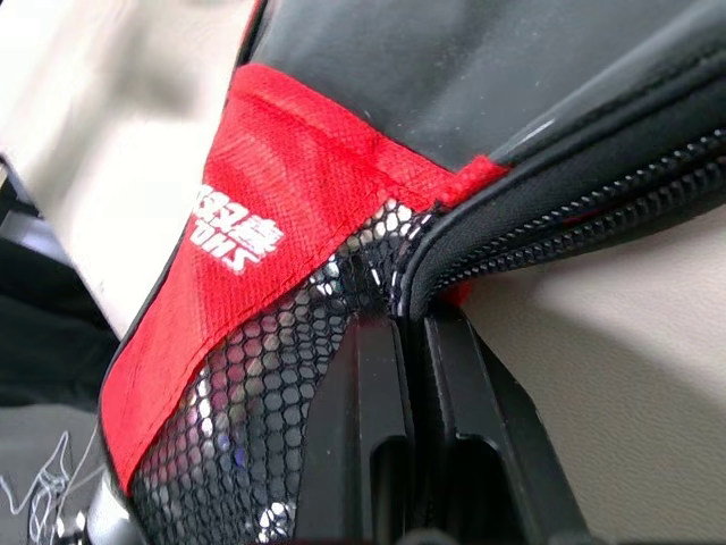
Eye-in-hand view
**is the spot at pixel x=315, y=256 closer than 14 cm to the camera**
Yes.

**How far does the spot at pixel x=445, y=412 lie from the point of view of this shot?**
Around 6.4 cm.

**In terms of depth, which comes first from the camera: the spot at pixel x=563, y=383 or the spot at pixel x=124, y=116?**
The spot at pixel x=563, y=383.

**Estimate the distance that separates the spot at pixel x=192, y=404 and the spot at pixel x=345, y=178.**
Around 6.4 cm.

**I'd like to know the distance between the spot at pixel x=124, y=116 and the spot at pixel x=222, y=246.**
Around 17.8 cm.

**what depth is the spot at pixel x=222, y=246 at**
Around 10.5 cm.

